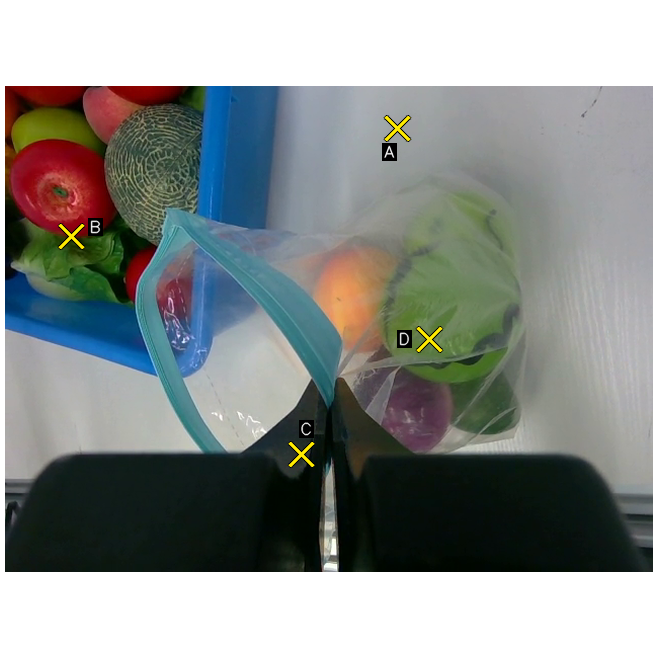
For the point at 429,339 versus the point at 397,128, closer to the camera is the point at 429,339.
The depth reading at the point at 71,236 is 349 mm.
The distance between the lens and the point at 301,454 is 78 mm.
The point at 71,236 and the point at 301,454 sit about 370 mm from each other.
